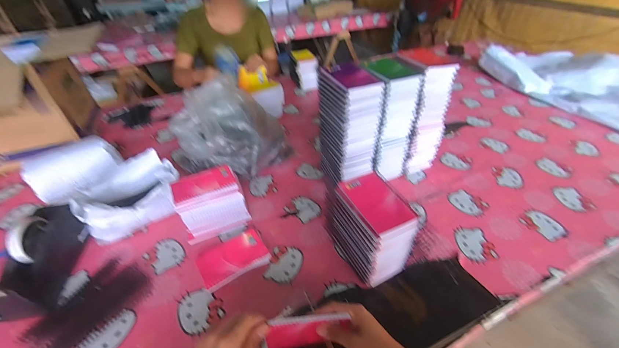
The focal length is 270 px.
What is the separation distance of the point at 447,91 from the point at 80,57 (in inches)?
89.48

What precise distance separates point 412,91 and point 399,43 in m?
2.16

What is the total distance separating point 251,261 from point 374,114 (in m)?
0.41

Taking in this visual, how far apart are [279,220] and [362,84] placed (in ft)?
1.19

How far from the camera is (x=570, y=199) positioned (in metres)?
0.70

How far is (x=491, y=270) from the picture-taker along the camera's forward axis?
54.9 cm

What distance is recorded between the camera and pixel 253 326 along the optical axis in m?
0.38

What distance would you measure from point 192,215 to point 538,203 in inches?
32.62

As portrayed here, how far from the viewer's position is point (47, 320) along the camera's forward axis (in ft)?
1.61

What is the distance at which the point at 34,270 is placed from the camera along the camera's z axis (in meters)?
0.49

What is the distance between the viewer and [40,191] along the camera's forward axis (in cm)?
69.1

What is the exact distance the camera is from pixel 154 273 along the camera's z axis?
0.56m

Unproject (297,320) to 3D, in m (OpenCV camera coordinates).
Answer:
(-0.017, 0.222, 0.411)

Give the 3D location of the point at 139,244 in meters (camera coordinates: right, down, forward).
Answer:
(-0.386, 0.161, 0.616)

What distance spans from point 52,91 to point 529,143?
147.6 centimetres

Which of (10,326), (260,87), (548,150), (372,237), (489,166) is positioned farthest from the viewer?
(260,87)

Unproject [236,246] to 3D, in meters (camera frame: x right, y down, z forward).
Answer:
(-0.155, 0.154, 0.577)

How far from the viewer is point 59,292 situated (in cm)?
52.3

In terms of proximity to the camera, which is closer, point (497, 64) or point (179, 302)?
point (179, 302)

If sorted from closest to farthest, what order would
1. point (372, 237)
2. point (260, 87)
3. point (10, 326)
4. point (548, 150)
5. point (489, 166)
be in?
point (372, 237), point (10, 326), point (489, 166), point (548, 150), point (260, 87)

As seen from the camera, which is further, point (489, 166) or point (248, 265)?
point (489, 166)

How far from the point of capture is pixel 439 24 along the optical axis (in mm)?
2066

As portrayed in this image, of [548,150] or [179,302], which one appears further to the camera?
[548,150]
